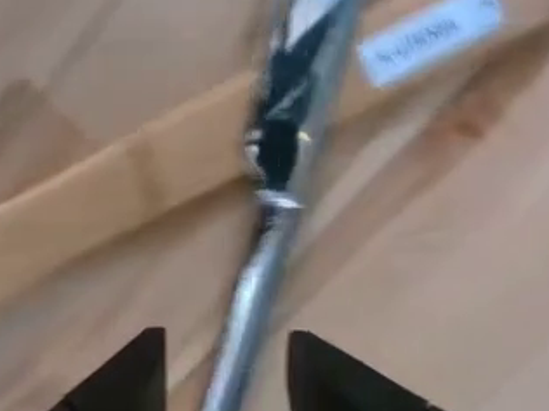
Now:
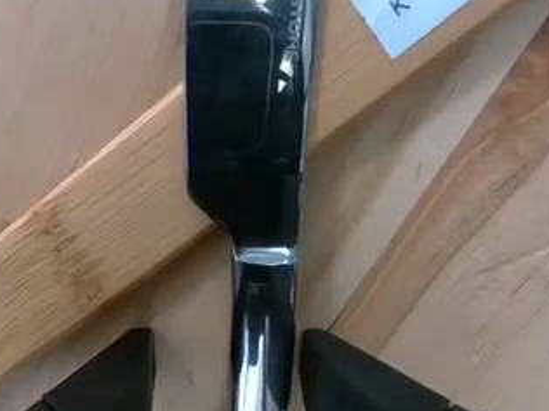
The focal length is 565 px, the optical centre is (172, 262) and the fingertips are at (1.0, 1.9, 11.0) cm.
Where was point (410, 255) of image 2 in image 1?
[358, 217]
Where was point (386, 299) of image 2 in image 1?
[340, 241]
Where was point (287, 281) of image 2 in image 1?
[290, 218]
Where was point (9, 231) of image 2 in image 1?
[110, 149]
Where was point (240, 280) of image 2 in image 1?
[260, 209]
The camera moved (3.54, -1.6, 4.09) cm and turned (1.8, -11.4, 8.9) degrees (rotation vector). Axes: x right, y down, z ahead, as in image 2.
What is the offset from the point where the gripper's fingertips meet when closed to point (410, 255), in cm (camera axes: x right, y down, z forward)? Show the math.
In image 1: (358, 217)
Lens distortion: small
With the camera's turn undone = (358, 217) rotated by (-1.8, 11.4, -8.9) degrees = (483, 192)
Disparity in x = 483 - 410 = 73 px
Pixels from centre = 483 - 172 = 311 px
Depth = (focal length * move right - pixels from centre * move ahead) / disparity = (565 * 3.54 - 311 * 4.09) / 73 = (2000.1 - 1271.99) / 73 = 728.11 / 73 = 10.0 cm
Right of the camera = (x - centre x) * depth / focal length = (410 - 172) * 10.0 / 565 = 4.2 cm
Down from the camera = (y - centre y) * depth / focal length = (255 - 262) * 10.0 / 565 = -0.1 cm
Offset = (right, down, depth) - fingertips = (4.2, -0.1, 10.0) - (1.0, 1.9, 11.0) = (3.2, -2.0, -1.0) cm
If I closed now, would that point be between the fingertips? no
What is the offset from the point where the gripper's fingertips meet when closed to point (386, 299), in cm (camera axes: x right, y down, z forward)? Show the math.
In image 1: (340, 241)
Lens distortion: small
With the camera's turn undone = (340, 241) rotated by (-1.8, 11.4, -8.9) degrees = (467, 221)
Disparity in x = 467 - 386 = 81 px
Pixels from centre = 467 - 172 = 295 px
Depth = (focal length * move right - pixels from centre * move ahead) / disparity = (565 * 3.54 - 295 * 4.09) / 81 = (2000.1 - 1206.55) / 81 = 793.55 / 81 = 9.8 cm
Right of the camera = (x - centre x) * depth / focal length = (386 - 172) * 9.8 / 565 = 3.7 cm
Down from the camera = (y - centre y) * depth / focal length = (299 - 262) * 9.8 / 565 = 0.6 cm
Offset = (right, down, depth) - fingertips = (3.7, 0.6, 9.8) - (1.0, 1.9, 11.0) = (2.7, -1.3, -1.2) cm
If I closed now, would that point be between the fingertips? maybe
